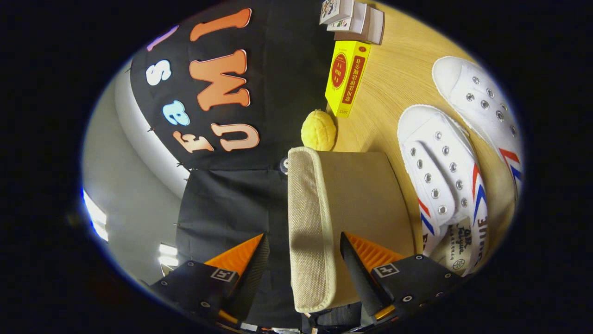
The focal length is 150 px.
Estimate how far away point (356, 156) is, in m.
0.213
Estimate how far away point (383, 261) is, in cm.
7.6
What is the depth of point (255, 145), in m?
1.030
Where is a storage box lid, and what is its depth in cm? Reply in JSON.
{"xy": [310, 227], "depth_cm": 14.1}
